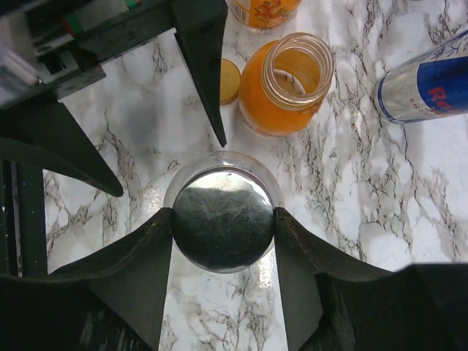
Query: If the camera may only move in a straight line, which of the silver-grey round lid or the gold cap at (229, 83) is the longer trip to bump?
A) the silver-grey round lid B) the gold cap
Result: B
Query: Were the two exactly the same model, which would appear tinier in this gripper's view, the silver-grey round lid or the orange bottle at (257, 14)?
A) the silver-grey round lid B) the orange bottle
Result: B
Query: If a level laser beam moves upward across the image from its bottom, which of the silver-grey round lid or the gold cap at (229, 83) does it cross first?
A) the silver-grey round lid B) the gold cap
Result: A
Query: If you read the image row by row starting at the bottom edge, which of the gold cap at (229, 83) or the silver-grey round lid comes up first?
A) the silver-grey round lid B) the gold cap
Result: A
